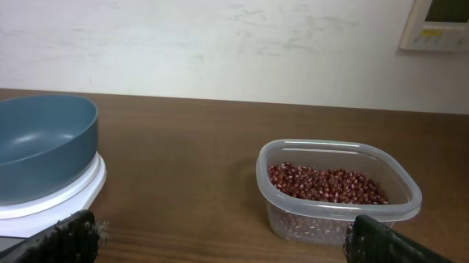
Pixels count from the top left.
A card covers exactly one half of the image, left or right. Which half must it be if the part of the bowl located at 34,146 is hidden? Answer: left
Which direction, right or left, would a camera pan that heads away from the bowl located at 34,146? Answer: right
